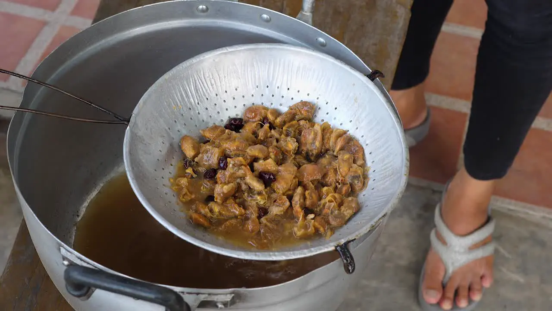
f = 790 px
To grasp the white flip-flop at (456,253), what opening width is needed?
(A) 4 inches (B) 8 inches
(A)
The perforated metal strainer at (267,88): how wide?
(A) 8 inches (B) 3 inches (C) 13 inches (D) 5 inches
(C)
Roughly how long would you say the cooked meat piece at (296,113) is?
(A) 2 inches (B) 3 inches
(A)
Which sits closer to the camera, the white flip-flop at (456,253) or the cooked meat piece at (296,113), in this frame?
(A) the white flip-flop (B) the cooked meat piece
(B)
